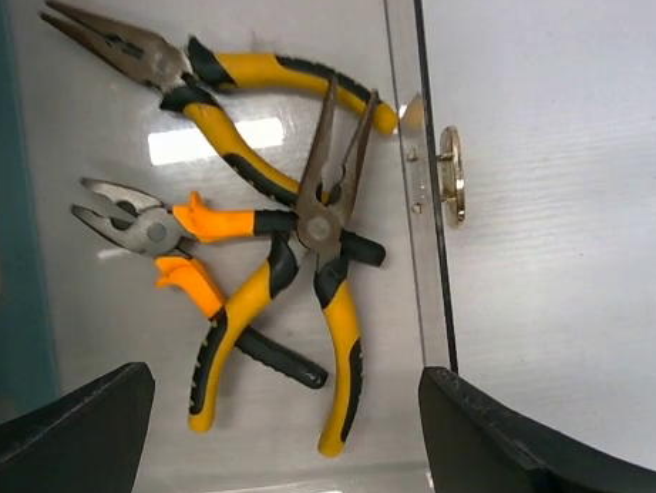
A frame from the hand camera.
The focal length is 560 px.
Prompt: Would a 2 inches advance of the TCP along its approach vector fall short of the pliers seen at (141, 225)? Return JSON.
Response: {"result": true}

Prompt: What lateral offset separates the pliers seen at (141, 225) from the gripper's fingertips? (Unit: inches) Return JSON. Count right as positive.
Response: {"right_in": -2.8}

